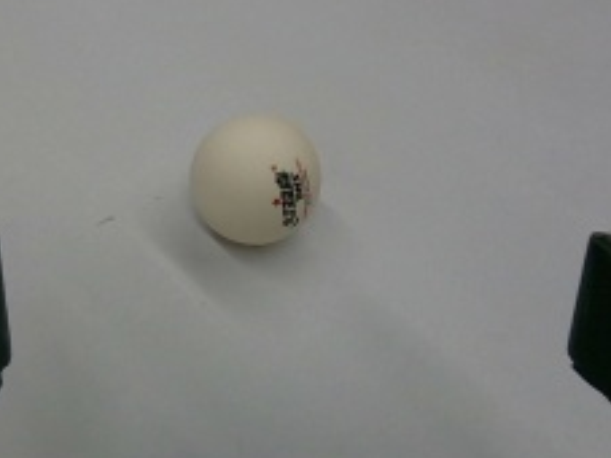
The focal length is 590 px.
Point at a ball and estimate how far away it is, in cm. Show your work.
Location: (254, 179)
Endpoints: (207, 226), (301, 133)
Apparent size = √((301 − 207)² + (226 − 133)²) = 132 px
Physical size ≈ 3.8 cm
Depth = focal length × physical size ÷ apparent size = 590 × 3.8 ÷ 132 = 17.0 cm
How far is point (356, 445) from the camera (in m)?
0.151
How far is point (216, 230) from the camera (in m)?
0.175
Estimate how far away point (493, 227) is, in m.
0.212
